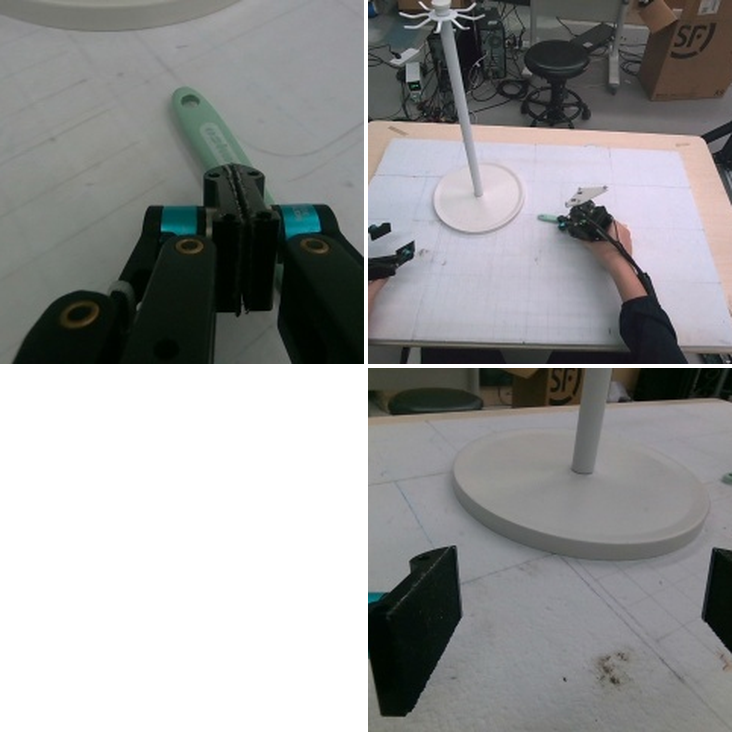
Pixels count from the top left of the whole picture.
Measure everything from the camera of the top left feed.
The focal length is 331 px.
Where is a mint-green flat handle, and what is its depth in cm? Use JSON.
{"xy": [208, 134], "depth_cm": 12.0}
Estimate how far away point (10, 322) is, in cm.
9.3
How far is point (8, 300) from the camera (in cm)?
9.5
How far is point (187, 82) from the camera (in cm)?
13.7
